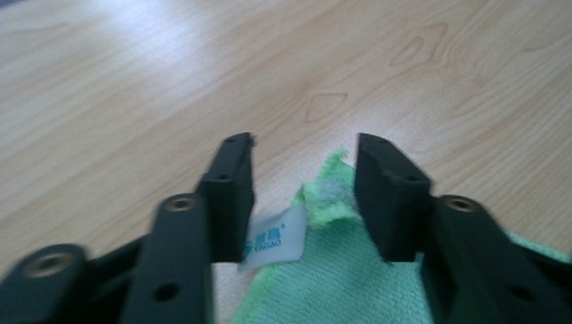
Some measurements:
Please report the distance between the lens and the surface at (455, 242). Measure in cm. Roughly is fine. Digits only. 6
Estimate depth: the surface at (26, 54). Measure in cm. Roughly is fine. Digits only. 19
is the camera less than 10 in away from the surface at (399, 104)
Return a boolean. True
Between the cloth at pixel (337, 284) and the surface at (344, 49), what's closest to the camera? cloth at pixel (337, 284)
